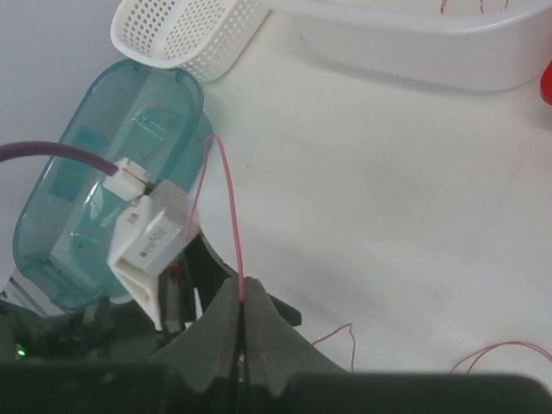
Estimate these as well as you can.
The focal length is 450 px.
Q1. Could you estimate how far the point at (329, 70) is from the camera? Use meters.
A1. Estimated at 0.613 m.

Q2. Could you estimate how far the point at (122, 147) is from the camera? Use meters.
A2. Estimated at 0.748 m.

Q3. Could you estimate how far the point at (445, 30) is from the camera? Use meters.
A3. Estimated at 0.389 m.

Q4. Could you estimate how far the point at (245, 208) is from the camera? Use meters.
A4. Estimated at 0.592 m.

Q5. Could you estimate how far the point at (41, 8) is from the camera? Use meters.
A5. Estimated at 0.665 m.

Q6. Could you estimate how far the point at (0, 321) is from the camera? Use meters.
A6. Estimated at 0.196 m.

